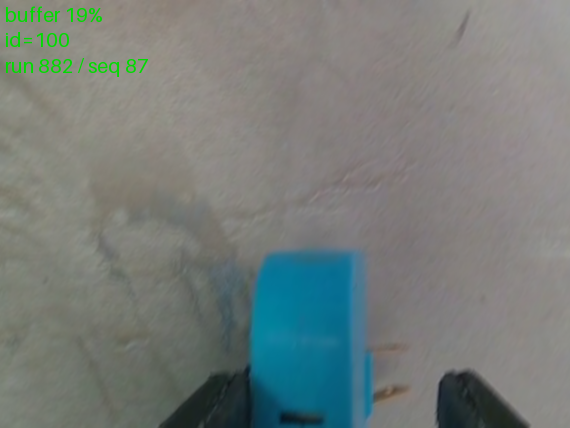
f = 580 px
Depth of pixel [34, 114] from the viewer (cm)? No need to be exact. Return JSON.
{"answer_cm": 12}
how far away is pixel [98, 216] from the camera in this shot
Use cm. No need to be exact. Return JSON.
{"answer_cm": 12}
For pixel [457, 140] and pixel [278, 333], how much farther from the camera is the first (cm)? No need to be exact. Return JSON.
{"answer_cm": 8}
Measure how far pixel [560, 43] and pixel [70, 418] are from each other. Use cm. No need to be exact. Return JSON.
{"answer_cm": 20}
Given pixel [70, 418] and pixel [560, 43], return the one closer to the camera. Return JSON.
{"answer": "pixel [70, 418]"}
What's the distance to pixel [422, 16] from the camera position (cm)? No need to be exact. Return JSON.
{"answer_cm": 17}
